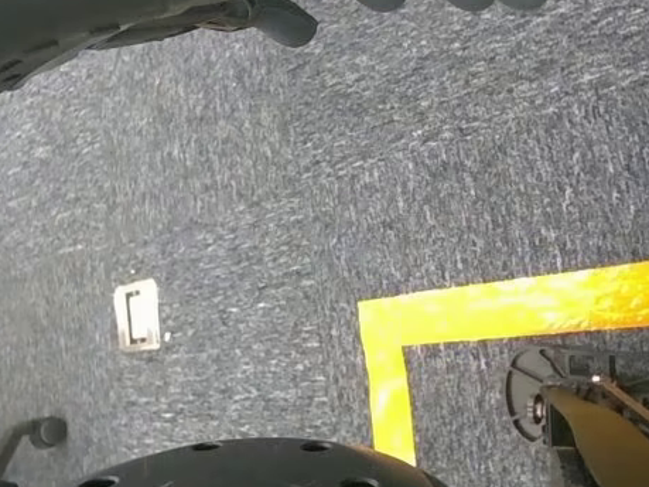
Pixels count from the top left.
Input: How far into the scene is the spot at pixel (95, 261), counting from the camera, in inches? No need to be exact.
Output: 40 in from the camera.
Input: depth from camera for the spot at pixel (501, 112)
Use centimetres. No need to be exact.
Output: Somewhere near 59 cm.
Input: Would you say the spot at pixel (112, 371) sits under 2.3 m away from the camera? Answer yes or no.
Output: Yes
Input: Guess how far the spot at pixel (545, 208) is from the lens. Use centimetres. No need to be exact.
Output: It's 56 cm away.
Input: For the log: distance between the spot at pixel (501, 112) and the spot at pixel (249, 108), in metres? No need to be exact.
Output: ~0.37 m
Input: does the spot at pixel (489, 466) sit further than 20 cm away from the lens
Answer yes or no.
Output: Yes
